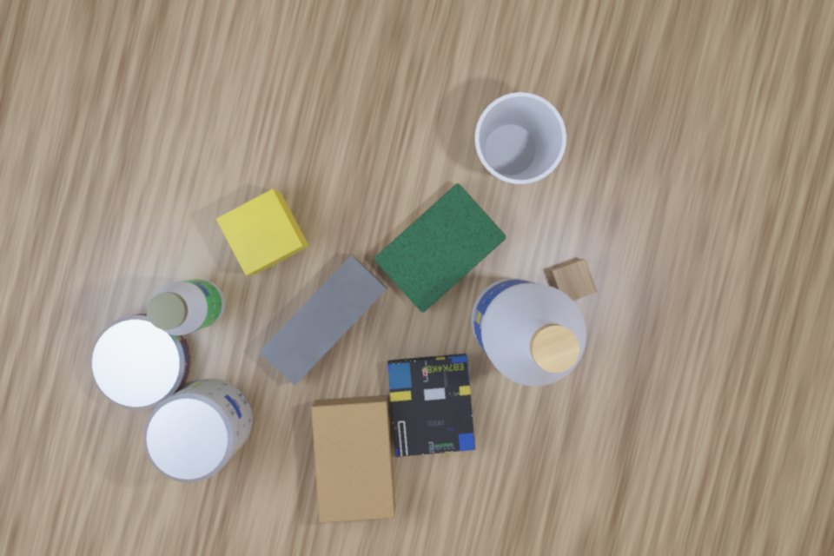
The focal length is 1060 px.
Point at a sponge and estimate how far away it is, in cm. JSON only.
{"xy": [440, 248], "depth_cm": 94.3}
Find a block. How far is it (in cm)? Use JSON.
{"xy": [262, 232], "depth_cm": 91.4}
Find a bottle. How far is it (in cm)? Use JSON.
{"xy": [186, 306], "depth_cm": 84.4}
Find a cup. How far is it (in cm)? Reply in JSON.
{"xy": [520, 138], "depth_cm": 96.4}
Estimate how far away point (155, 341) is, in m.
0.94
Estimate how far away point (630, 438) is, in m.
0.97
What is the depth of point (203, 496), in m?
0.97
